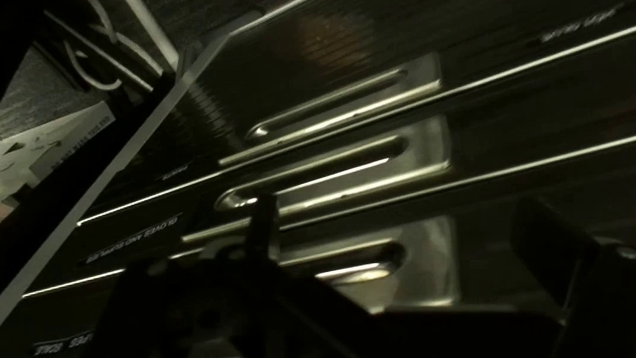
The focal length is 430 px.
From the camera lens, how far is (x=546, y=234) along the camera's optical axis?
5.46 inches

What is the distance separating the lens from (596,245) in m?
0.12

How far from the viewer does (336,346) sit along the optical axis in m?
0.08

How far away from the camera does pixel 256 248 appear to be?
120 mm

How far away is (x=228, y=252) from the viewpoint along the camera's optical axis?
11.3 centimetres

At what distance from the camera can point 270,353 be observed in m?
0.10

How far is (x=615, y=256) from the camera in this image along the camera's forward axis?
11.4 cm

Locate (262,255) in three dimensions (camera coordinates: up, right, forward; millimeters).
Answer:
(-20, -14, 113)

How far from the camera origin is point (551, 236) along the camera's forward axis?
136 mm

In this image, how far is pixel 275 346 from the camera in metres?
0.10
